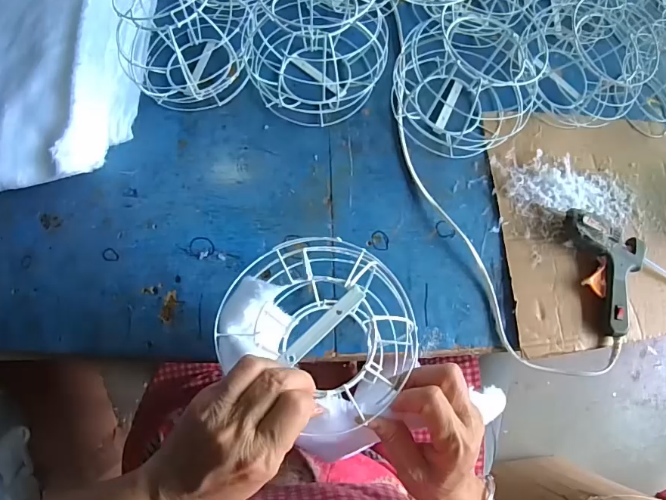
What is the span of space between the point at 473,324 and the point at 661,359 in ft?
3.571

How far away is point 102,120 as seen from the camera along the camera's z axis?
1.410ft

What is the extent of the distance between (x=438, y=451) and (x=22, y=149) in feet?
1.491

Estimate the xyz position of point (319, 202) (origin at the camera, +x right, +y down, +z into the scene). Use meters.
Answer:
(-0.013, -0.047, 0.456)

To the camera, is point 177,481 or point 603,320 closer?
point 177,481

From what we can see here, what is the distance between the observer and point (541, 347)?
42.2cm

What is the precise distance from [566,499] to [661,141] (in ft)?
1.978

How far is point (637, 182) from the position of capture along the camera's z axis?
47.7cm

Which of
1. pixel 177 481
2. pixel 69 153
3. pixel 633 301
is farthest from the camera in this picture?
pixel 633 301

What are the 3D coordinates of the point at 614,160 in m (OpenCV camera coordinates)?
(0.340, -0.113, 0.482)

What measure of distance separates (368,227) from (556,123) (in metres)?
0.262

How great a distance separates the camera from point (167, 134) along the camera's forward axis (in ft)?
1.515

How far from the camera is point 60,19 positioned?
0.407 meters

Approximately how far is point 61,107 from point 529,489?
94.0 cm

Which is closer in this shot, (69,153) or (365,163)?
(69,153)

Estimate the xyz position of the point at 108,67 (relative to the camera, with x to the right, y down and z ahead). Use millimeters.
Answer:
(-239, -198, 431)

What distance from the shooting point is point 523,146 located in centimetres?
47.6

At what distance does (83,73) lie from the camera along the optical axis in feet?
1.304

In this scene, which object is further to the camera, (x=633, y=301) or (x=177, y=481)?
(x=633, y=301)

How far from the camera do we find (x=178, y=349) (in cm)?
42.3

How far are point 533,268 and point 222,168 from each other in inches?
13.04

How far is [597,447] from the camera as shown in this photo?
3.421ft

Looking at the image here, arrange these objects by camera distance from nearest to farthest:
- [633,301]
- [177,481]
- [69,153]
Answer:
1. [177,481]
2. [69,153]
3. [633,301]
